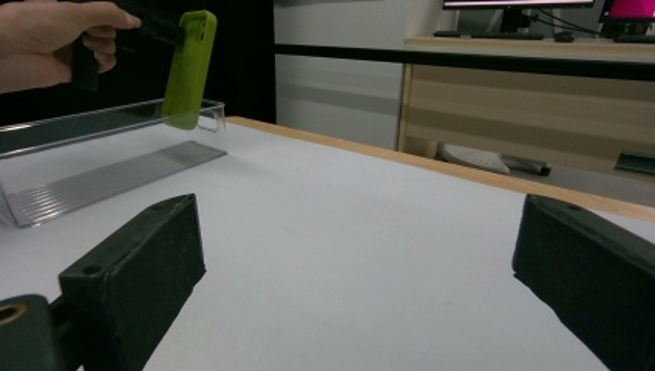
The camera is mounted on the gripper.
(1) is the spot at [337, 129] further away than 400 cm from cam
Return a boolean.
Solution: False
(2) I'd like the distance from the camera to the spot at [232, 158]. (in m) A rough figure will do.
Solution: It's roughly 0.48 m from the lens.
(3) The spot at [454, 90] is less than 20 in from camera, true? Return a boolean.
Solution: False
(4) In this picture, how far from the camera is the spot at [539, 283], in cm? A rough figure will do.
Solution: That's 9 cm.
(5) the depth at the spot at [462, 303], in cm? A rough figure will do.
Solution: Maybe 23 cm.
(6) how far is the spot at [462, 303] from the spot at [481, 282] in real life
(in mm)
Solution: They're about 30 mm apart.
